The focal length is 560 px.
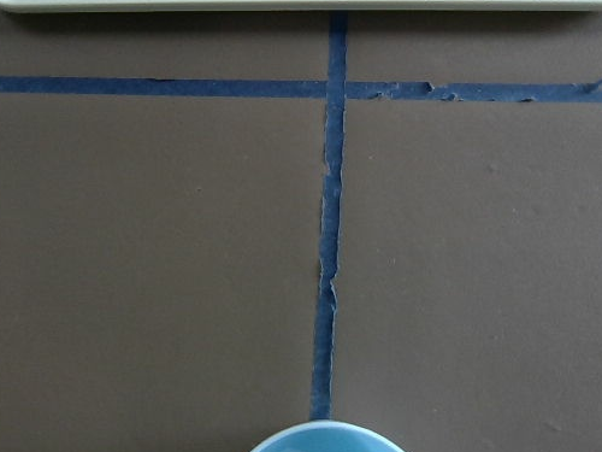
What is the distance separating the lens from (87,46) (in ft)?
1.022

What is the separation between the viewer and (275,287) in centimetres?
27.9

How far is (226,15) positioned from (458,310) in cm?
20.1

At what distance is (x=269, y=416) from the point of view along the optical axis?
267 mm

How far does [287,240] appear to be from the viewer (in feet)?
0.931

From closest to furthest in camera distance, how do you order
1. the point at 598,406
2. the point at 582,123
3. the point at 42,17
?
1. the point at 598,406
2. the point at 582,123
3. the point at 42,17

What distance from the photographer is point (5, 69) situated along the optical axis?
31.1 centimetres

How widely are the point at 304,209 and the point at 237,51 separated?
97 millimetres

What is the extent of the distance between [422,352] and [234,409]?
0.095m

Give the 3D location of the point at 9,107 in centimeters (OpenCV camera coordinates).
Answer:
(-16.4, -6.7, 30.7)

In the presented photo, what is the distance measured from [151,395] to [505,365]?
171 mm

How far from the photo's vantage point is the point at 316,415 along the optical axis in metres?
0.266

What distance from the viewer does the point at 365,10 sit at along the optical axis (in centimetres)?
30.7

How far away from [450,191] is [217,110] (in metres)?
0.129

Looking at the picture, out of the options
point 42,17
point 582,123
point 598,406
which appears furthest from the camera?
point 42,17

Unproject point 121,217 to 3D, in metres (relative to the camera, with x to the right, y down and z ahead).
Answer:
(-0.095, -0.004, 0.291)

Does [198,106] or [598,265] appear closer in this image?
[598,265]

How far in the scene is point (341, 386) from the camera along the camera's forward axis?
0.879ft

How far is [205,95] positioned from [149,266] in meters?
0.097

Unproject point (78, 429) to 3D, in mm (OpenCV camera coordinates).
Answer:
(-110, 101, 269)

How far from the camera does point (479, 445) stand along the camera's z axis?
260 millimetres

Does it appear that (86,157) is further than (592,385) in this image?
Yes

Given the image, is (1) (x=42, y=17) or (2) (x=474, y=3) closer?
(2) (x=474, y=3)
